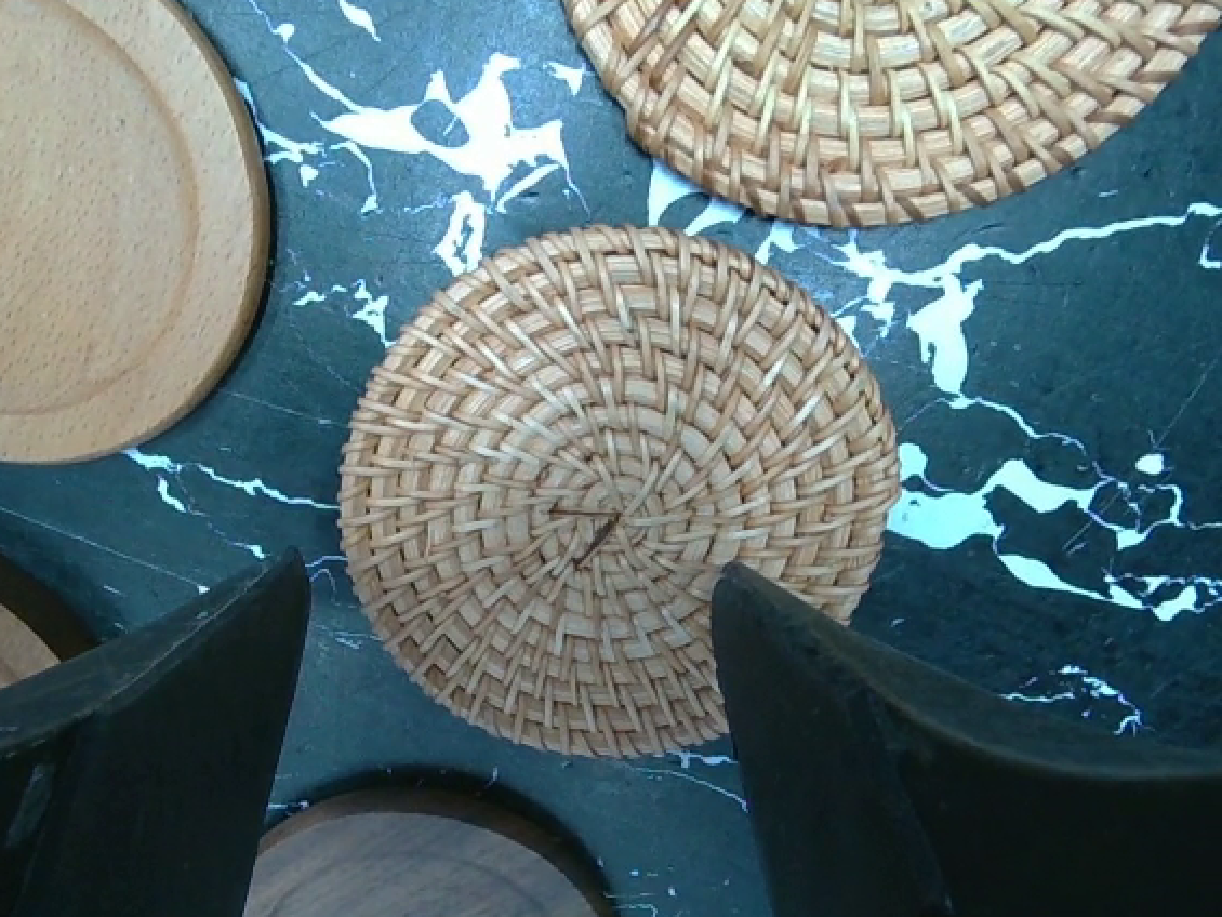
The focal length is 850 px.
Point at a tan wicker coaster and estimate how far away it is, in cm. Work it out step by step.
Location: (619, 414)
Endpoints: (410, 671), (810, 300)
Size in the image = √((810 - 410)² + (671 - 300)²) = 546 px
True size ≈ 9.7 cm
Distance = focal length · true size / size in the image = 850 · 9.7 / 546 = 15.1 cm
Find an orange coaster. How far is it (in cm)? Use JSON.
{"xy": [57, 232], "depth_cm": 14.2}
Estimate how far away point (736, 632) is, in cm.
13.2
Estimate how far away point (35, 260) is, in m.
0.144
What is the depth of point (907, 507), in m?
0.153
